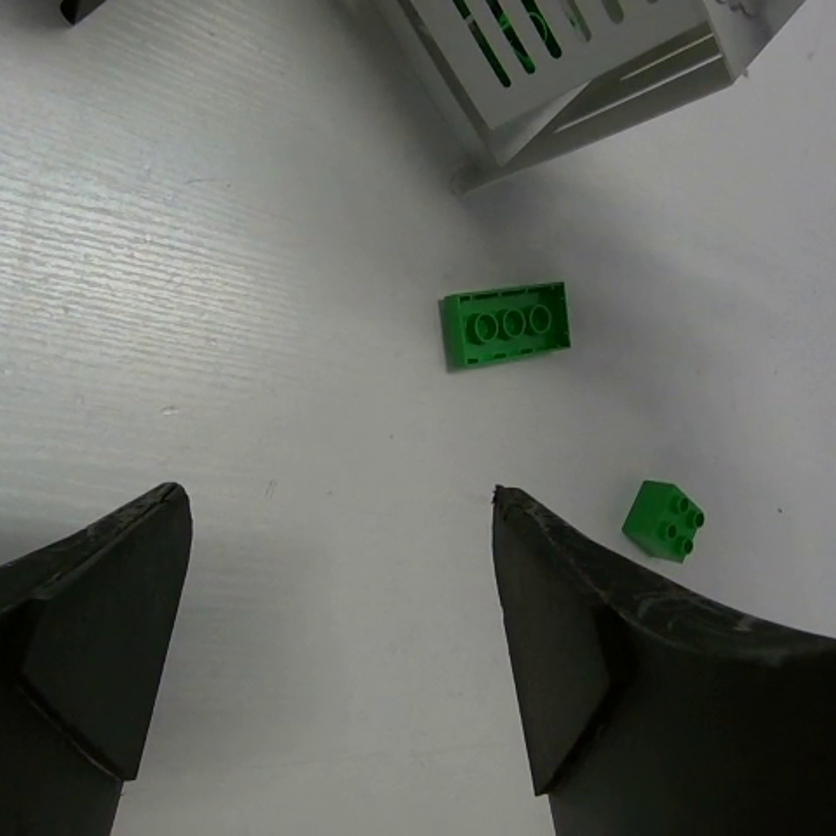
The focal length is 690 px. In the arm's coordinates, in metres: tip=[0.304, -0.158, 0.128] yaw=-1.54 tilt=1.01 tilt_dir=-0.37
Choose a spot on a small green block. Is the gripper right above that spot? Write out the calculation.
Small green block: at (664, 521)
Spot straight below the gripper: (182, 471)
Offset right in the picture ≈ 0.243 m
Offset up in the picture ≈ -0.032 m
Picture right, in the arm's axes = (cos(yaw), sin(yaw)) = (cos(-1.54), sin(-1.54)) = (0.031, -1.000)
Picture up, in the arm's axes = (-sin(yaw), cos(yaw)) = (1.000, 0.031)
Move = offset right × picture right + offset up × picture up = 0.243 × (0.031, -1.000) + (-0.032) × (1.000, 0.031) = (-0.024, -0.244) m
Goal = tip + move = (0.304, -0.158) + (-0.024, -0.244) = (0.280, -0.402) m
Length of the move = √((-0.024)² + (-0.244)²) = 0.245 m
Lined up (within 0.02 m)? 0.245 ≥ 0.02, so no
